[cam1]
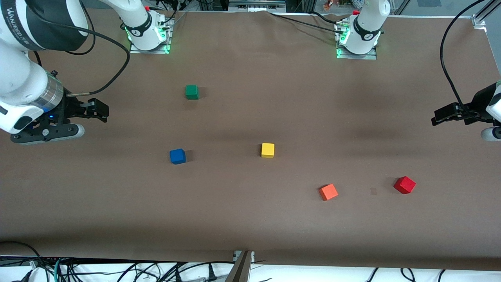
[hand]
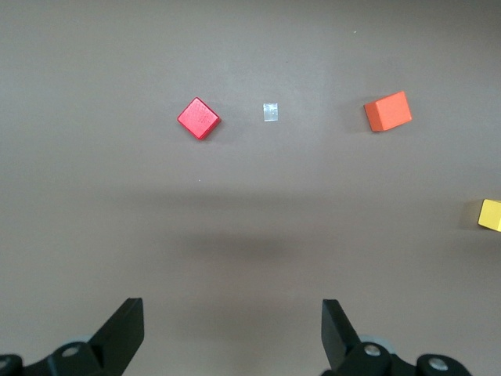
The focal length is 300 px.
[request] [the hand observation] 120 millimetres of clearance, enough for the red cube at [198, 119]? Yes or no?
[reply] yes
